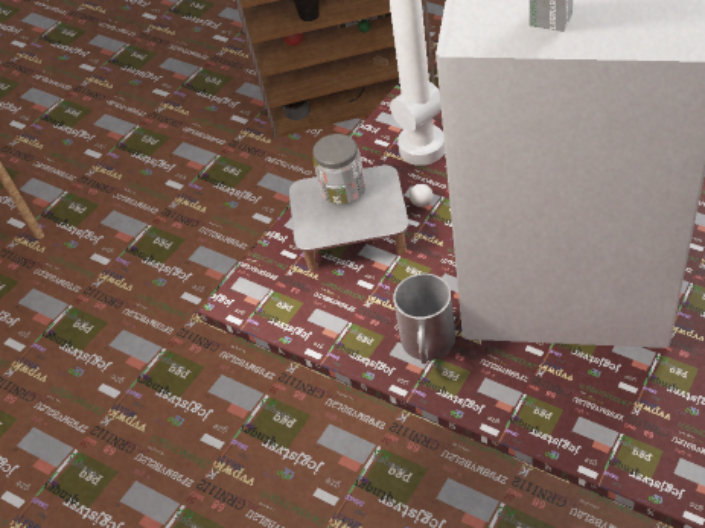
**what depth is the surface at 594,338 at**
It's about 1.42m away.

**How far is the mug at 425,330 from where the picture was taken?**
1.41m.

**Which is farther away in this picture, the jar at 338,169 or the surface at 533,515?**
The surface at 533,515 lies farther out.

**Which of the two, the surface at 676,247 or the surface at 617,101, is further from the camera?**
The surface at 676,247 is more distant.

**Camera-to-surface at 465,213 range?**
Looks like 1.25m.

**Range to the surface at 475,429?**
Around 1.37m.

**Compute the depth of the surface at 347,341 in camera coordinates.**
I'd estimate 1.52m.

